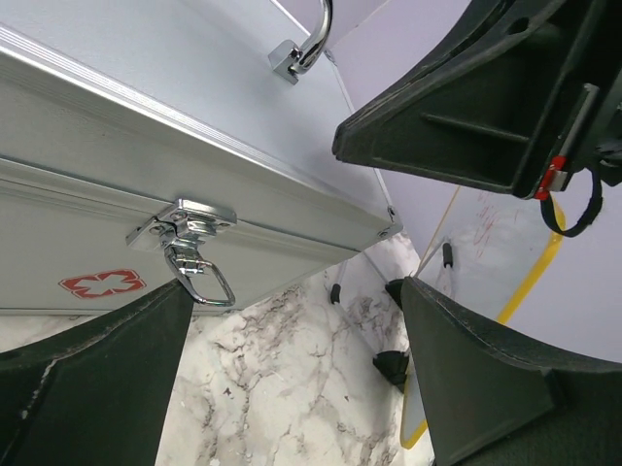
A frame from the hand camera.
Q: Estimate the camera's range to the point at (485,429). I need it in cm. Number only.
A: 7.9
Q: Measure how far the point at (184,354) and the point at (149,299) are from each other. I need it in cm. Number only.
A: 16.3
Q: Give the depth of the point at (184,354) relative to the camera. I need it in cm. Number only.
A: 26.3
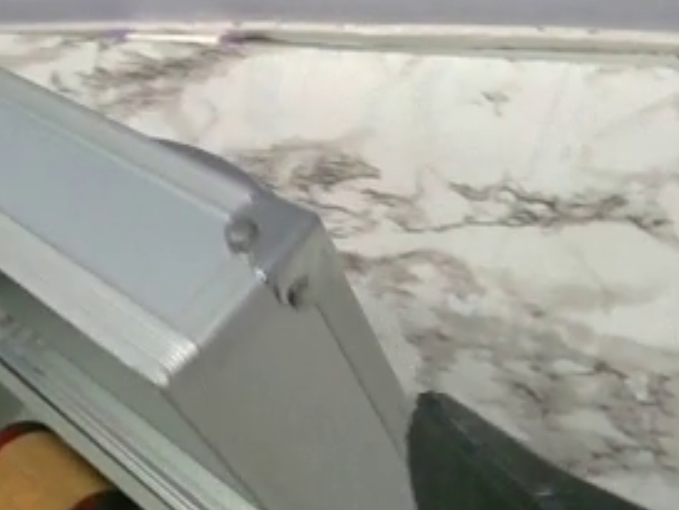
Q: Estimate the camera's range to the point at (406,222). I need it in cm. Number only.
A: 48.9
Q: Measure how far the point at (565,359) and the point at (406,222) are from each other. I need it in cm. Number only.
A: 10.8
Q: Give the depth of the point at (58,235) relative to the camera. I need it in cm. Number only.
A: 18.6
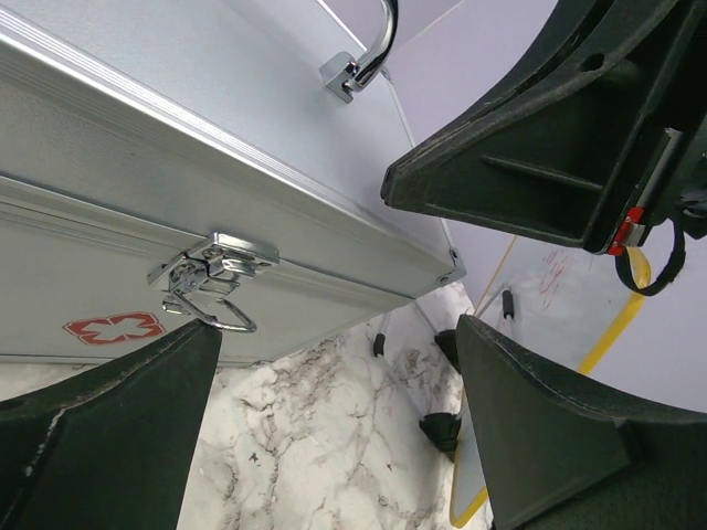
Q: Estimate the camera's range to the point at (197,93). I need it in cm. Number only.
A: 11.6
Q: Measure how far the point at (275,263) and the point at (265,187) are from each other. I need it in cm. Number only.
A: 3.8
Q: Give the depth of the point at (275,263) relative to the camera. I need it in cm. Number only.
A: 16.2
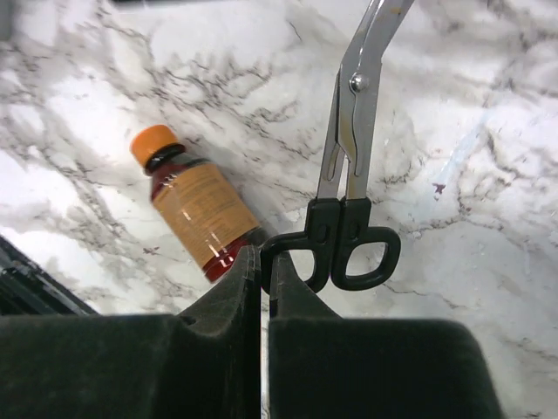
Q: Estimate the camera's range to the point at (309,83). I need it in cm. Number only.
A: 20.5
Q: Measure how far the point at (252,233) and the point at (482,141) are from each other. I need it in cm. Number only.
A: 13.3
Q: Give the depth of the point at (165,309) relative to the camera. I need it in cm. Number only.
A: 25.6
